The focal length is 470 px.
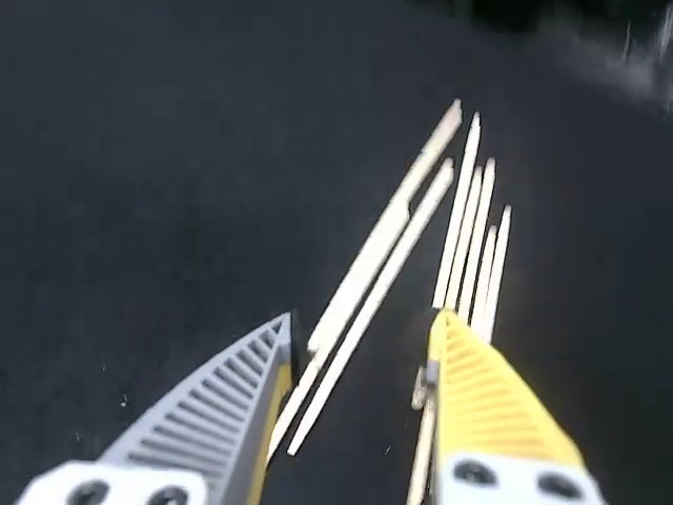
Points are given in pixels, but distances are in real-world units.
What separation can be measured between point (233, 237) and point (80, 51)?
0.573 feet

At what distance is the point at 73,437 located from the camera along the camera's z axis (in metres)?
0.22

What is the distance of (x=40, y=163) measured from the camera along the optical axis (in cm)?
27.6

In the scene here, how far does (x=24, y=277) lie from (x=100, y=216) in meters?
0.05

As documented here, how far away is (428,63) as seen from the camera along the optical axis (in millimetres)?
351

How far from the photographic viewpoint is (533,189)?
1.011 ft

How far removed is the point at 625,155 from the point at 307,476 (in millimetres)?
296

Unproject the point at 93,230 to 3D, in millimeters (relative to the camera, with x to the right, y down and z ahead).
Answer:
(-133, -12, 262)

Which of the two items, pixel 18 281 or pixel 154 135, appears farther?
pixel 154 135

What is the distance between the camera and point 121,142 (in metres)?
0.29

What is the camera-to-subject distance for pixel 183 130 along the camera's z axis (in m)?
0.30

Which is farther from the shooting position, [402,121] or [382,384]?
[402,121]

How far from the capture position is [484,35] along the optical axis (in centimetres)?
37.2

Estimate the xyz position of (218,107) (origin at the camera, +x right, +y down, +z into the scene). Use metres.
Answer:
(-0.076, -0.094, 0.310)

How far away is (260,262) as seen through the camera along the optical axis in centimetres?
26.5

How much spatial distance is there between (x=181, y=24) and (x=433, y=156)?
202 mm

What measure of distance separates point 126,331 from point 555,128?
30.5 centimetres

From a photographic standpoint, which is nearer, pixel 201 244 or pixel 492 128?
pixel 201 244

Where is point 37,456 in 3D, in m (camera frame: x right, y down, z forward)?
(-0.134, 0.092, 0.214)

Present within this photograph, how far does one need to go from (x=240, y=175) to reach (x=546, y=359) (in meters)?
0.20

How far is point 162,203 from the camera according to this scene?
0.900 feet
